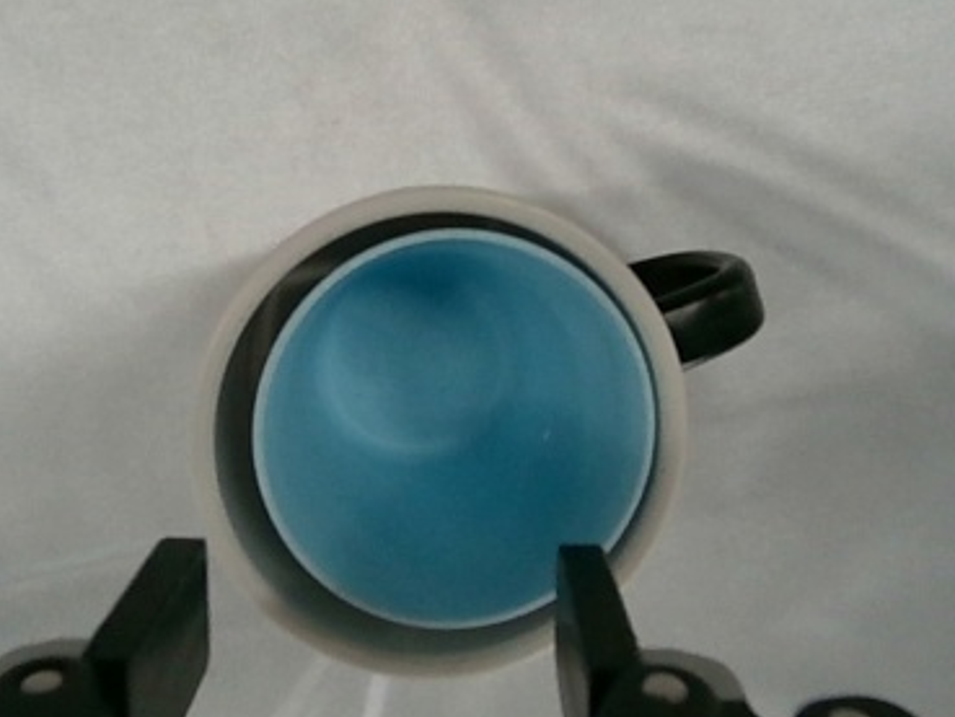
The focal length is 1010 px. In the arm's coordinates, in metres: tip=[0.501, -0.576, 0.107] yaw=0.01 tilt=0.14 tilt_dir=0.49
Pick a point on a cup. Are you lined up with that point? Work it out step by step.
Cup: pixel (449, 397)
Where the gripper would land: (370, 549)
Gap right in the image ≈ 0.023 m
Gap up in the image ≈ 0.018 m
Image right, in the arm's axes = (cos(yaw), sin(yaw)) = (cos(0.01), sin(0.01)) = (1.000, 0.010)
Image up, in the arm's axes = (-sin(yaw), cos(yaw)) = (-0.010, 1.000)
Move = gap right × image right + gap up × image up = 0.023 × (1.000, 0.010) + 0.018 × (-0.010, 1.000) = (0.023, 0.018) m
New position = tip + move = (0.501, -0.576) + (0.023, 0.018) = (0.524, -0.558) m
Distance to move = √(0.023² + 0.018²) = 0.029 m
Lined up (within 0.02 m)? 0.029 ≥ 0.02, so no
